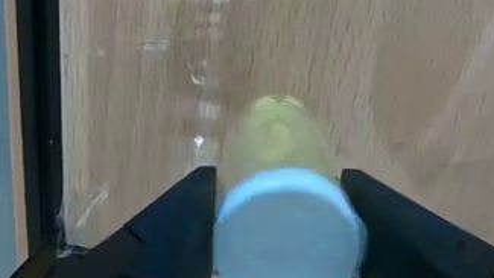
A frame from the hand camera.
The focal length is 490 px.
The Euclidean distance from the gripper fingertips to the yellowish bottle at (289, 239) is 23 millimetres.
